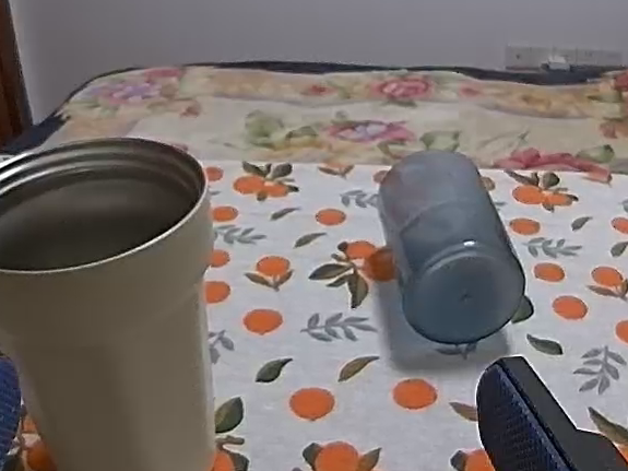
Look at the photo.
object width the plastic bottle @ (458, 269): 5.7 centimetres
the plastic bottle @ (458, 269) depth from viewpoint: 30.2 centimetres
